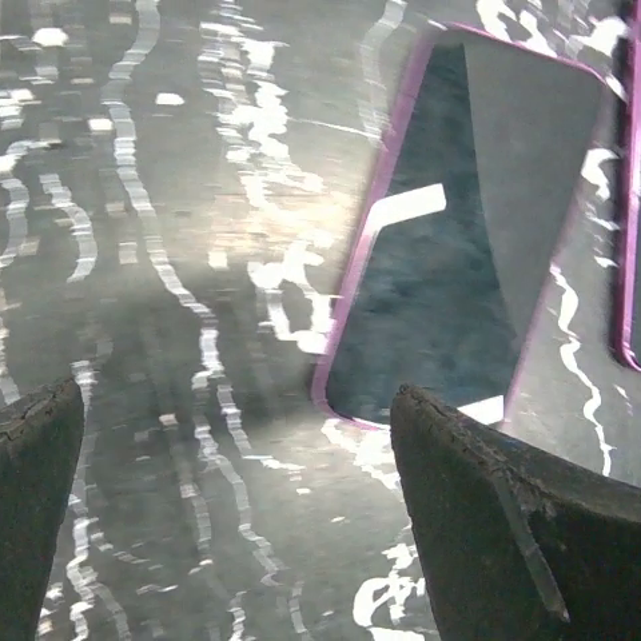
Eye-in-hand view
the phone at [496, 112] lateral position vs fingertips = Right by 9.5 cm
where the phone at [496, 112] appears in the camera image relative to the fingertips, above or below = Above
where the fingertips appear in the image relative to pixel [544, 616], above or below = Above
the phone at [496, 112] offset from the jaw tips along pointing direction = 11.3 cm
